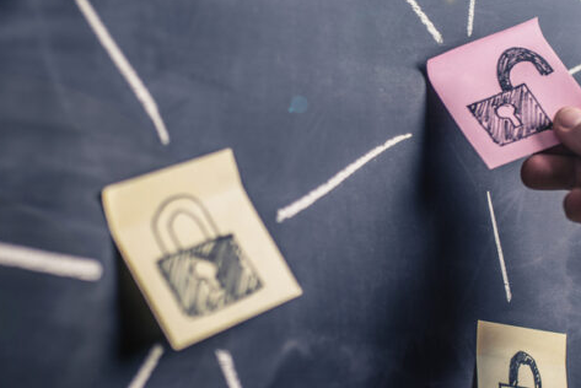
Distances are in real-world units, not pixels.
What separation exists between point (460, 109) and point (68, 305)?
349 millimetres

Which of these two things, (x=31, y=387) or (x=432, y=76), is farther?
(x=432, y=76)

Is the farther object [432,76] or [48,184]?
[432,76]

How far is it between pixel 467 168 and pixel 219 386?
28cm

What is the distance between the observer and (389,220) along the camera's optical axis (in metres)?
0.61

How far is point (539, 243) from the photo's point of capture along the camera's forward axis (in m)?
0.69

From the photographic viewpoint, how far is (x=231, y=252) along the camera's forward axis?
51 centimetres

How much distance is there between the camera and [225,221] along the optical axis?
1.71ft

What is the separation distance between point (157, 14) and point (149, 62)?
36 mm

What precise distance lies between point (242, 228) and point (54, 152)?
131mm

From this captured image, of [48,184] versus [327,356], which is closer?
[48,184]

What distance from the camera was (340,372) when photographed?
1.88ft

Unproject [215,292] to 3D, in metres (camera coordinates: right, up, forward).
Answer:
(-0.05, -0.06, 0.49)

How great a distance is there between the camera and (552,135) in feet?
2.16

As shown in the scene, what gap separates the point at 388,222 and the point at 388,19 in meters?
0.16

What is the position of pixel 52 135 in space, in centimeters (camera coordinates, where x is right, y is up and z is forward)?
(-15, 4, 48)

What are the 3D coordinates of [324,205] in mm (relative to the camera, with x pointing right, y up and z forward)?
(25, -9, 579)

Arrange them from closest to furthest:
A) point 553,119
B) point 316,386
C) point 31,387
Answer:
1. point 31,387
2. point 316,386
3. point 553,119

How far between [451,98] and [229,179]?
0.22m

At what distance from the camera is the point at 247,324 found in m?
0.54

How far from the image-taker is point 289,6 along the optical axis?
59 centimetres

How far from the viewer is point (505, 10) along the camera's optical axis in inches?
28.0

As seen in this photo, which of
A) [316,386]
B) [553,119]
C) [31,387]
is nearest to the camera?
[31,387]
